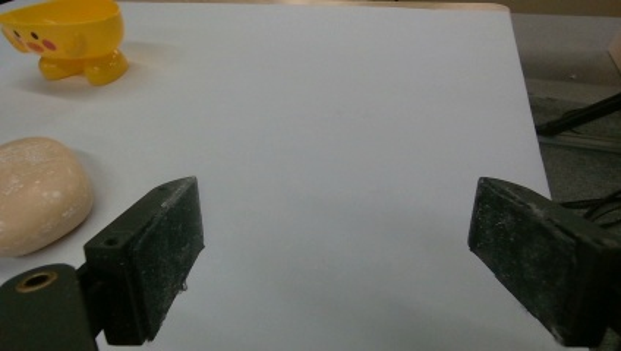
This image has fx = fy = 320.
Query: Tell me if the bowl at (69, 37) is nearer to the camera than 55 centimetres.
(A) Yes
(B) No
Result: A
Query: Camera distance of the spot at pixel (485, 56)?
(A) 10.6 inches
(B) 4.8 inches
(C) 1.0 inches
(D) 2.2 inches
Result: A
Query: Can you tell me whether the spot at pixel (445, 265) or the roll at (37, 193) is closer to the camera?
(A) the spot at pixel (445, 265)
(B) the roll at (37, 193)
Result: A
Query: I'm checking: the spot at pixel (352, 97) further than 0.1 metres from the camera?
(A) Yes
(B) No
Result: A
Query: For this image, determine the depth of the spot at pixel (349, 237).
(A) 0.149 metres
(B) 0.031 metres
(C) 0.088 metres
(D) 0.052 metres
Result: A
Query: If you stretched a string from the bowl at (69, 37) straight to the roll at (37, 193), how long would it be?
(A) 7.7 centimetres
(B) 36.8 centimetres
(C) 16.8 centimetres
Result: C
